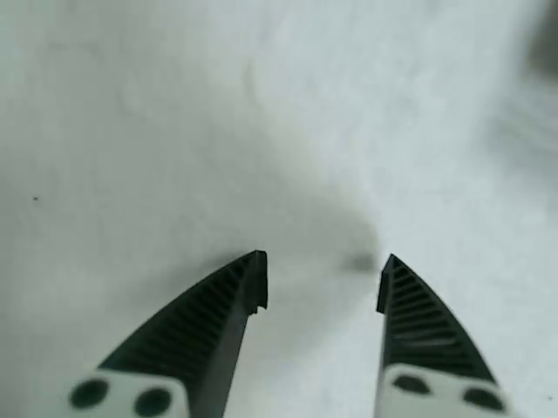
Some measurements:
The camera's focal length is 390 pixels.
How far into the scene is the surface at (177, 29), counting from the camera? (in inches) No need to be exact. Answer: 5
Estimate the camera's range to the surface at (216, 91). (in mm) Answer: 120
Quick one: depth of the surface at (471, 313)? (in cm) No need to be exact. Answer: 13
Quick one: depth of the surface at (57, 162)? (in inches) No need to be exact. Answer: 5
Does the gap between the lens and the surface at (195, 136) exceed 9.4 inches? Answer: no
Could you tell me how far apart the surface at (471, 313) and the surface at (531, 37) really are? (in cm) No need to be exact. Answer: 9
